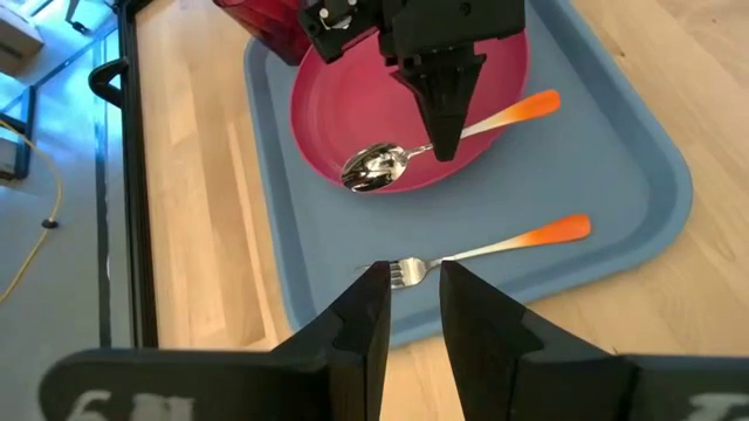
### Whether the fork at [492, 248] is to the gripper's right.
Yes

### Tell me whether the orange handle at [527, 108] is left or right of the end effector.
Right

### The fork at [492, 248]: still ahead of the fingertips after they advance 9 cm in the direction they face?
Yes

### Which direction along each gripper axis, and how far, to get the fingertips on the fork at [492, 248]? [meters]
Right: 0.090 m; down: 0.086 m; forward: 0.207 m

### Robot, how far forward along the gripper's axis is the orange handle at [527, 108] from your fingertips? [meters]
0.190 m

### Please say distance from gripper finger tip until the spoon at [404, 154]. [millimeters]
187 mm

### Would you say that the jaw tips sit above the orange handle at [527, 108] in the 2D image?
No

